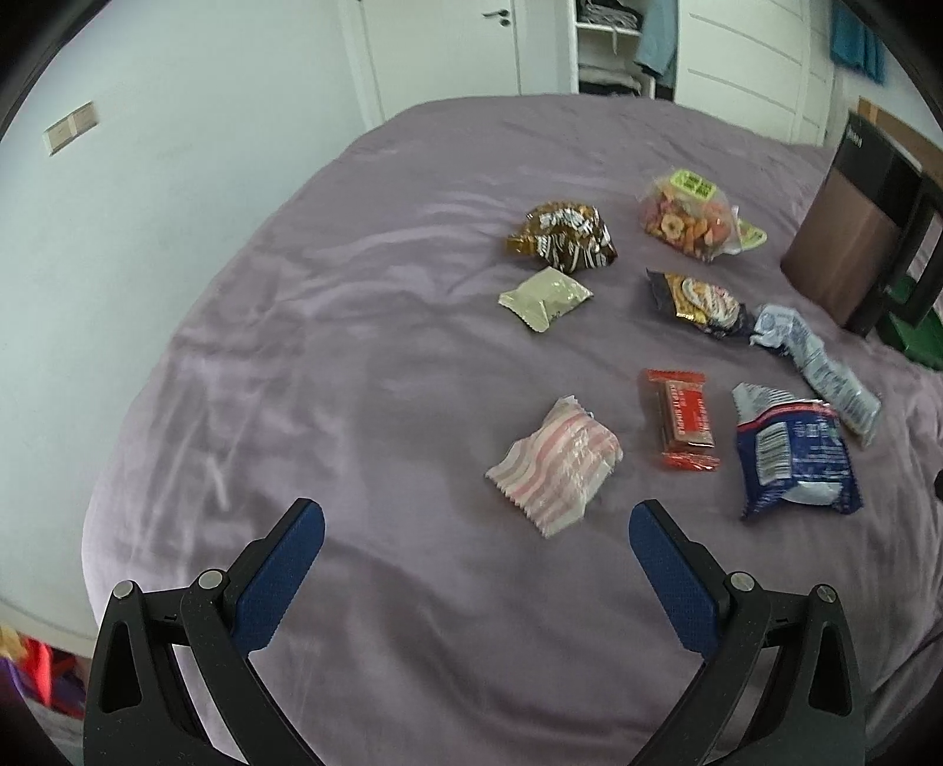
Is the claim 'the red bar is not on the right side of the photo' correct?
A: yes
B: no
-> B: no
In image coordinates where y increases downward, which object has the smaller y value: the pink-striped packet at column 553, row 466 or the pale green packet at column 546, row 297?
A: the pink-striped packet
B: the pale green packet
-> B: the pale green packet
